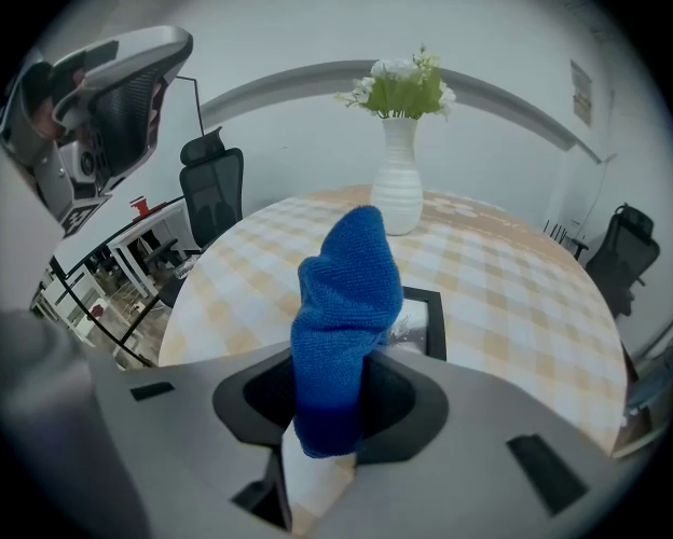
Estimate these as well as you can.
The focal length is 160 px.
Question: distance camera the spot at pixel (x=413, y=175)
Give it in cm.
Answer: 24 centimetres.

Question: distance camera the spot at pixel (x=387, y=221)
Give it in cm.
Answer: 28 centimetres.

Question: distance camera the spot at pixel (x=222, y=272)
Give it in cm.
Answer: 24 centimetres.

Question: distance camera the blue cloth at (x=347, y=318)
Give it in cm.
Answer: 8 centimetres.

Question: distance camera the spot at pixel (x=343, y=124)
Give it in cm.
Answer: 87 centimetres.

Question: distance camera the spot at pixel (x=445, y=155)
Give it in cm.
Answer: 86 centimetres.

